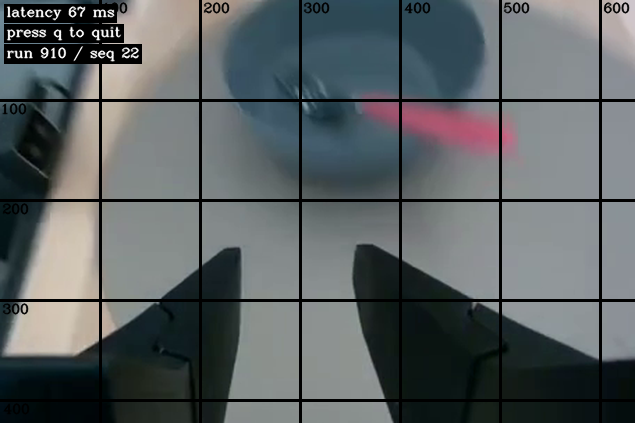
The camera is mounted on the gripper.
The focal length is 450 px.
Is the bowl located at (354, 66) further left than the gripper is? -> Nope.
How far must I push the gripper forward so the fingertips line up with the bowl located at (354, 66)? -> 26.5 cm.
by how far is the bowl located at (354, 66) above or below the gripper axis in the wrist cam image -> 2.1 cm up.
